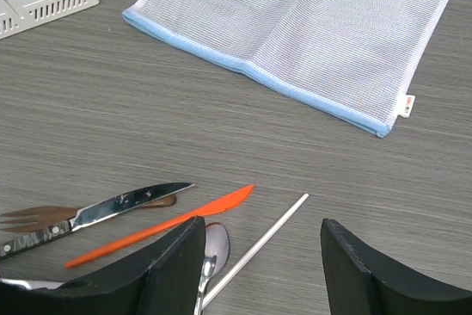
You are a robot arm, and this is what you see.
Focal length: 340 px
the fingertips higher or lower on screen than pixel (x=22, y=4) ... lower
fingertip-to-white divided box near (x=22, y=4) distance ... 39.7 centimeters
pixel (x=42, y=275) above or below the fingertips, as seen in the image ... below
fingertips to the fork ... 27.6 centimeters
